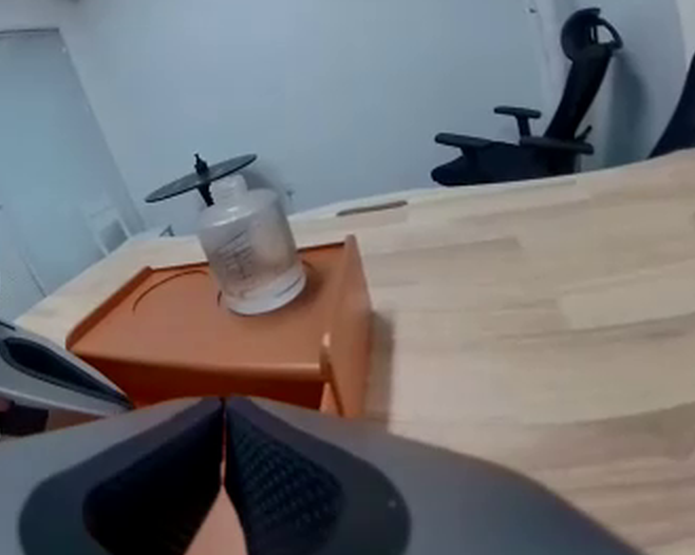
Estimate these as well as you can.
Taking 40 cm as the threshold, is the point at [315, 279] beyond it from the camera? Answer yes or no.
no
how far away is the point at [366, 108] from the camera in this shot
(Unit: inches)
about 73.9 in
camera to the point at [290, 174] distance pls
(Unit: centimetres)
about 218.0 cm
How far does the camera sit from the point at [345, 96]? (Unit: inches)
about 72.8 in
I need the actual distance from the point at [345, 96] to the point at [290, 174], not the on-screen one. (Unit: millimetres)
about 656 mm
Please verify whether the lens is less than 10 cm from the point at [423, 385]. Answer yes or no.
no
